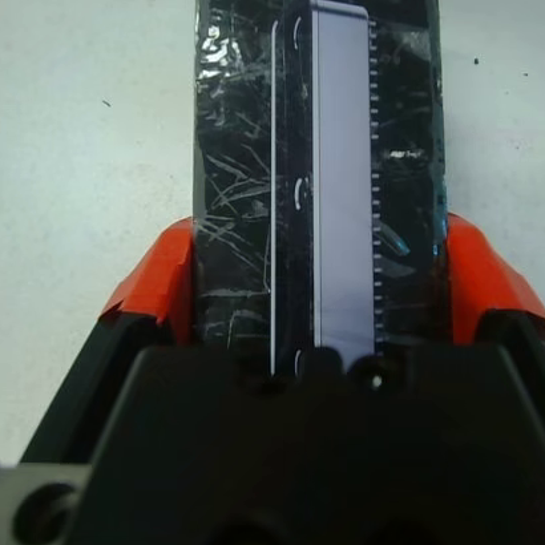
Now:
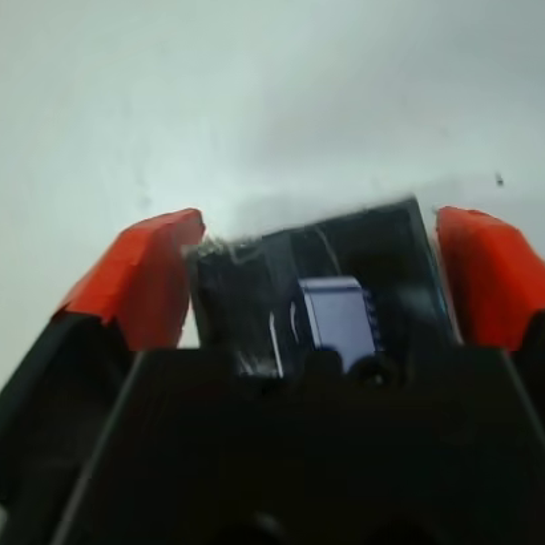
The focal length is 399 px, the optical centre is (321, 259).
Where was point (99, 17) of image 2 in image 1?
out of view
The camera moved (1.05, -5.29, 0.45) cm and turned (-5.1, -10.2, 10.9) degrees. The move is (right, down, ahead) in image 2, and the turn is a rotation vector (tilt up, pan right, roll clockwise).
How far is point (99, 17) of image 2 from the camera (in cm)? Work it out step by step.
In image 1: out of view, so can't triangulate
Estimated depth ≈ 14.4 cm
